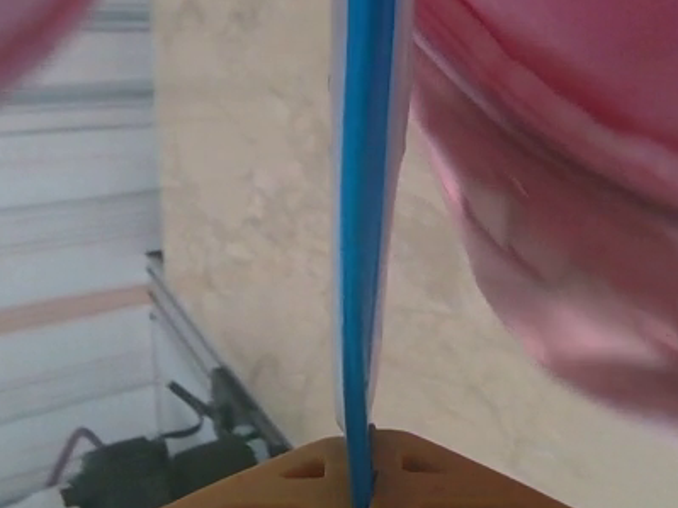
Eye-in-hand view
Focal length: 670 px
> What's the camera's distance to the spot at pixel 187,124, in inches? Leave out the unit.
21.7
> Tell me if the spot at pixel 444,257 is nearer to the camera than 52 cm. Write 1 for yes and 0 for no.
1
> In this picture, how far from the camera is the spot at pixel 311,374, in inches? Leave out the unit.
16.7
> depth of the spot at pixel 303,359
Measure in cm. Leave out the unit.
43.3
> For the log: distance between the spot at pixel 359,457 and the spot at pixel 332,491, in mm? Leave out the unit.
5
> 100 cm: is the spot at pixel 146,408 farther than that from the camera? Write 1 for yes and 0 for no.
0
